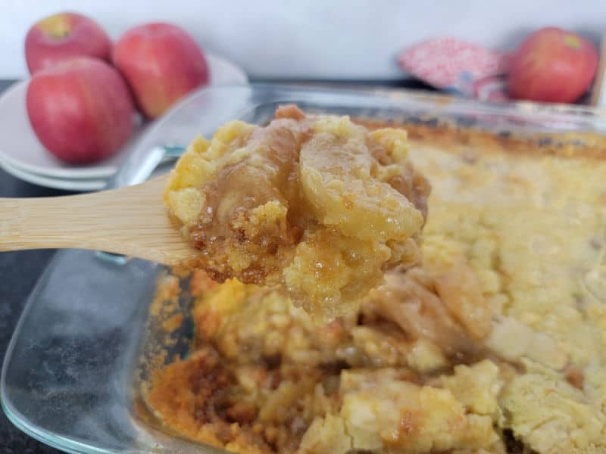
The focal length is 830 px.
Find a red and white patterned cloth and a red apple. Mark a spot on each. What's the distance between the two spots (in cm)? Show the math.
Red and white patterned cloth: at (457, 67), depth ≈ 69.9 cm
Red apple: at (80, 110), depth ≈ 60.9 cm
Offset in the image plane ≈ 29.6 cm
Depth offset = 69.9 − 60.9 = 9.0 cm
Total distance = √(offset in the image plane² + depth offset²) = √(29.6² + 9.0²) = 30.9 cm
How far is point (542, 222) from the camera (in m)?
0.554
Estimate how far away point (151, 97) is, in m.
0.667
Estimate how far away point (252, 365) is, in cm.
50.9
